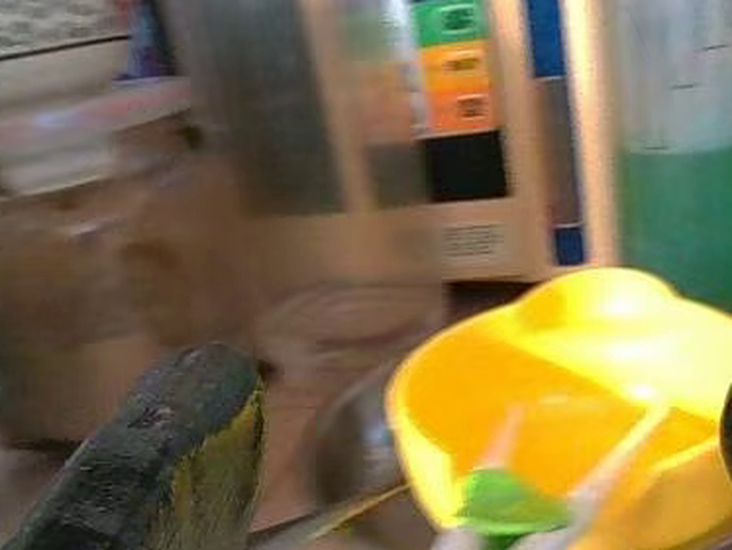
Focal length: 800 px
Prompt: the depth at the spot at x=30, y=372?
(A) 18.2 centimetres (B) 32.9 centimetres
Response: (B)

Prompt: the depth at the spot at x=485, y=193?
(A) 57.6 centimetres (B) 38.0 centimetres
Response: (B)

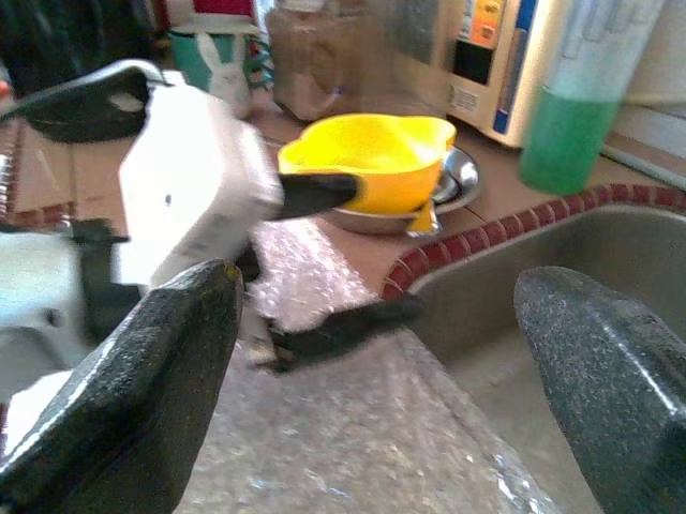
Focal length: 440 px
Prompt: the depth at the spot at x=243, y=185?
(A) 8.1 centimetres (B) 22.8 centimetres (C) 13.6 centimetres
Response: (C)

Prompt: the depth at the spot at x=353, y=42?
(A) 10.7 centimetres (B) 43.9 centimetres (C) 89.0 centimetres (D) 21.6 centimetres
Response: (B)

